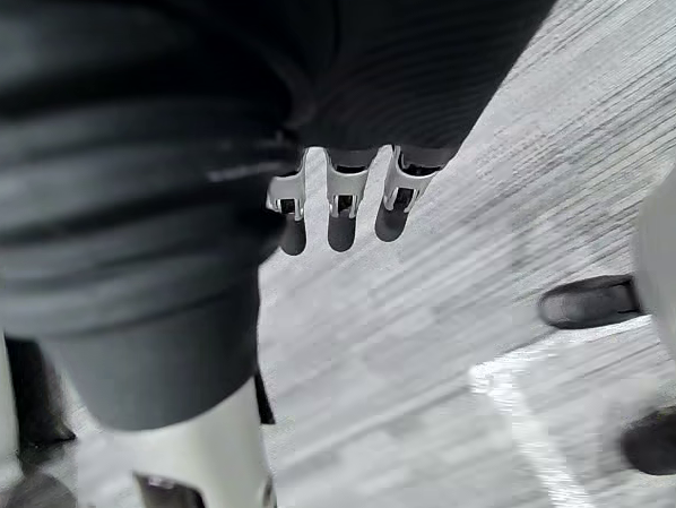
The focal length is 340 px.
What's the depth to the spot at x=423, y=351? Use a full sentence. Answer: In this image, the depth of the spot at x=423, y=351 is roughly 0.581 meters.
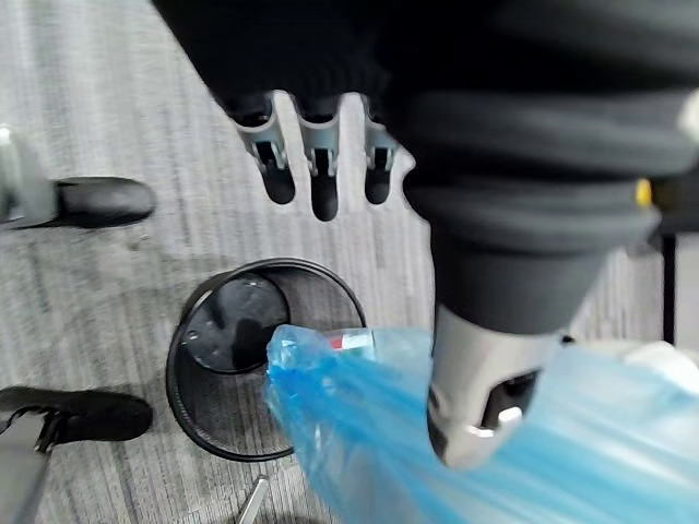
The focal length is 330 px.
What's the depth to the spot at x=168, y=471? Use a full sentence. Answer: In this image, the depth of the spot at x=168, y=471 is roughly 0.518 meters.
